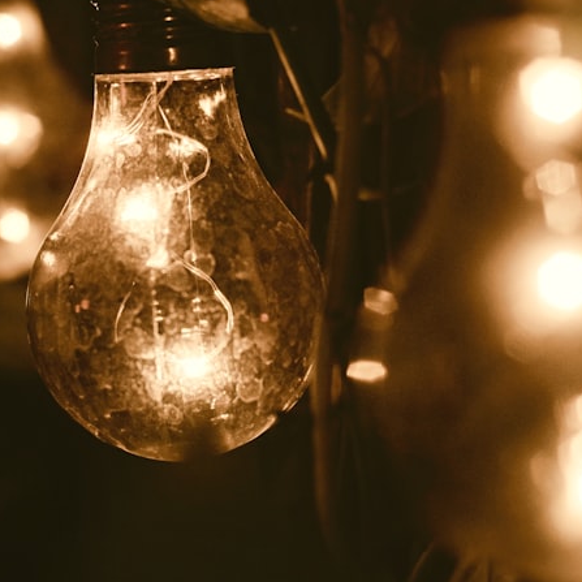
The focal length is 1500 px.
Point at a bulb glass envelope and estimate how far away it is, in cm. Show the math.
Location: (173, 276)
Edge pixels: (166, 73), (181, 456)
Size in pixels = sqrt((181 - 166)^2 + (456 - 73)^2) = 383 px
Actual size ≈ 7.8 cm
Depth = focal length * actual size / size in pixels = 1500 * 7.8 / 383 = 30.5 cm
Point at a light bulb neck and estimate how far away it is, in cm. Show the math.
Location: (150, 35)
Edge pixels: (97, 18), (229, 59)
Size in pixels = sqrt((229 - 97)^2 + (59 - 18)^2) = 138 px
Actual size ≈ 2.9 cm
Depth = focal length * actual size / size in pixels = 1500 * 2.9 / 138 = 31.5 cm
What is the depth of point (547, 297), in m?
0.307
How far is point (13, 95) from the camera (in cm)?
45.5
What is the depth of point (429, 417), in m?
0.313
